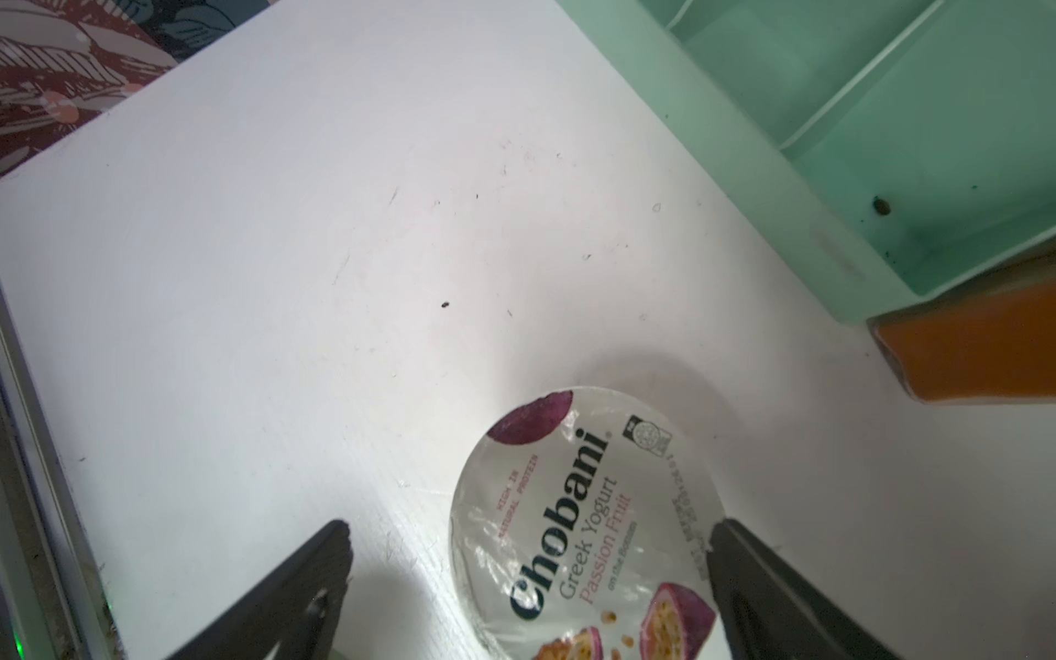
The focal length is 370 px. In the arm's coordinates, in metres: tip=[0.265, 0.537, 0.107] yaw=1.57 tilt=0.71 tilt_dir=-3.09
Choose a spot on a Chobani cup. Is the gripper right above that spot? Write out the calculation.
Chobani cup: at (588, 507)
Going straight down, the gripper lands at: (534, 507)
Offset right in the picture: about 0.019 m
Offset up in the picture: about 0.000 m
Picture right, in the arm's axes = (cos(yaw), sin(yaw)) = (cos(1.57), sin(1.57)) = (0.001, 1.000)
Picture up, in the arm's axes = (-sin(yaw), cos(yaw)) = (-1.000, 0.001)
Move = offset right * picture right + offset up * picture up = 0.019 * (0.001, 1.000) + 0.000 * (-1.000, 0.001) = (0.000, 0.019) m
Goal = tip + move = (0.265, 0.537) + (0.000, 0.019) = (0.265, 0.556) m
Distance to move = sqrt(0.000^2 + 0.019^2) = 0.019 m
Lined up (within 0.02 m)? 0.019 < 0.02, so yes
